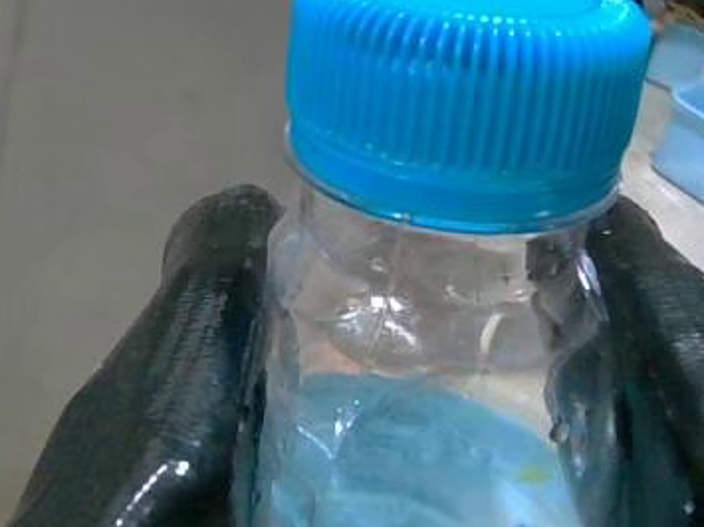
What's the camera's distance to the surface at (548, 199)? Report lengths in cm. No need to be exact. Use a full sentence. The camera's distance to the surface at (548, 199) comes out to 6 cm.
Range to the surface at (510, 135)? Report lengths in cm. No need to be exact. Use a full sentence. From the viewpoint of this photo, the surface at (510, 135) is 6 cm away.
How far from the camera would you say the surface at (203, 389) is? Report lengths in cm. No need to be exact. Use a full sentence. The distance from the camera to the surface at (203, 389) is 7 cm.
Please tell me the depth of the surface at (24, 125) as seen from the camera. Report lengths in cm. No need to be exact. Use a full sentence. Measured from the camera, the surface at (24, 125) is 35 cm away.
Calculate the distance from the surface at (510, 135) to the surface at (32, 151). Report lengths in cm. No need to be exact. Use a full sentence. The distance separating the surface at (510, 135) and the surface at (32, 151) is roughly 34 cm.
